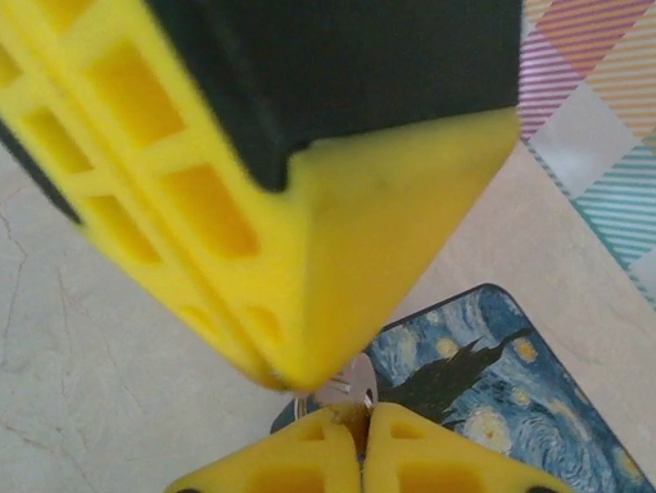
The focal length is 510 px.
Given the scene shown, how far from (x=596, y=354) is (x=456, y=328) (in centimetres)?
20.7

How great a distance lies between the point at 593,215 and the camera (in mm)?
503

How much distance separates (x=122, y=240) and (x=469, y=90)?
0.140 ft

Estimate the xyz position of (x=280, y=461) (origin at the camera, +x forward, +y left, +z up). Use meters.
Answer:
(0.072, 0.007, -0.031)

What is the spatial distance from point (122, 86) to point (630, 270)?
1.769 feet

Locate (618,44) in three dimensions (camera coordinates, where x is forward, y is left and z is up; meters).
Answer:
(0.462, -0.276, 0.193)

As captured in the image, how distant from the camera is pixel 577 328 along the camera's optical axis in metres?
0.387

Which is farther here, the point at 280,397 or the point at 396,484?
the point at 280,397

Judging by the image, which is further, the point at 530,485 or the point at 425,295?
the point at 425,295

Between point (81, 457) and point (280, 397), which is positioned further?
point (280, 397)

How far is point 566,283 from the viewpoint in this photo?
417 mm

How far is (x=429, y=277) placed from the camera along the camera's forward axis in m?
0.359

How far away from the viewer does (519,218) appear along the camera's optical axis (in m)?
0.446

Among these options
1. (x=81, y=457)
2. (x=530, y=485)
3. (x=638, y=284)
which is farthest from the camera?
(x=638, y=284)

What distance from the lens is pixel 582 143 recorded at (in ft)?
1.650

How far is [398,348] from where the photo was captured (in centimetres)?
21.9

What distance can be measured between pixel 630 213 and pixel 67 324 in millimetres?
480

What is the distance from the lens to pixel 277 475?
72 mm

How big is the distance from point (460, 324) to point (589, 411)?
76mm

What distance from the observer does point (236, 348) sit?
0.192 ft

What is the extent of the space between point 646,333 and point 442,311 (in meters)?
0.284

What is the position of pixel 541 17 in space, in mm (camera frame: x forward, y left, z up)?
(522, -227, 245)

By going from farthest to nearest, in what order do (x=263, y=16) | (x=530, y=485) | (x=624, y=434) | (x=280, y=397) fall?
(x=624, y=434), (x=280, y=397), (x=530, y=485), (x=263, y=16)
